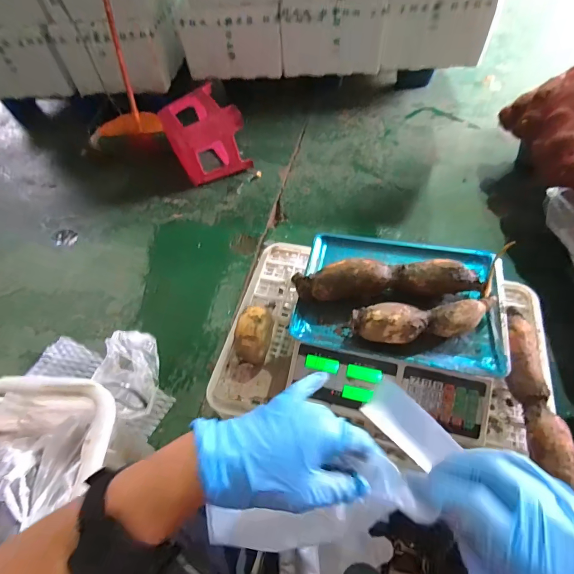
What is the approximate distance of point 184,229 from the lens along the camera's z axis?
53.76 inches

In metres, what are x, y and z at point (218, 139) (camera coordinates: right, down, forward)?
(-0.274, -0.593, 1.418)

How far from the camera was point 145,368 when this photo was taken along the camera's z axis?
38.61 inches

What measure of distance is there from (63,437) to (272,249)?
21.68 inches

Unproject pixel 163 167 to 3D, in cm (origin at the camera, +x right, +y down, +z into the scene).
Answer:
(-60.9, -59.1, 173.8)

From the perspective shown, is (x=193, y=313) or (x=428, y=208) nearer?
(x=193, y=313)

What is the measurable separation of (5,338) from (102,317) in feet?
1.27

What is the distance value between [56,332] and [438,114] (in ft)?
6.39

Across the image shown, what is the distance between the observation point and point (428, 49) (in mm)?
1679

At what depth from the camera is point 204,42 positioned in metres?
1.65

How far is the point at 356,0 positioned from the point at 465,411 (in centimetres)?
175.1

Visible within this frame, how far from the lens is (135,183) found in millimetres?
1829

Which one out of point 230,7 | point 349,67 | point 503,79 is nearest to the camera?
point 230,7

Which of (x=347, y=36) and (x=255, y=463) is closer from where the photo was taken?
(x=255, y=463)

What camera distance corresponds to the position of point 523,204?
50.56 inches

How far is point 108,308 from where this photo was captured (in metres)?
1.17

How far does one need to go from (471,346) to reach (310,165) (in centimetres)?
120.2

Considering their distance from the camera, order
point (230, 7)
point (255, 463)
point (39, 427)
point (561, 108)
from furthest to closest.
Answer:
point (230, 7) → point (561, 108) → point (39, 427) → point (255, 463)

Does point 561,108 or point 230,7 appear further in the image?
point 230,7

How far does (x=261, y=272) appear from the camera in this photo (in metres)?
0.81

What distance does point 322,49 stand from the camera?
5.543 feet

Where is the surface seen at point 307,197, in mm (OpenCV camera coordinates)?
(81, -360, 1417)

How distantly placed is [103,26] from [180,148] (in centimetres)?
64.1
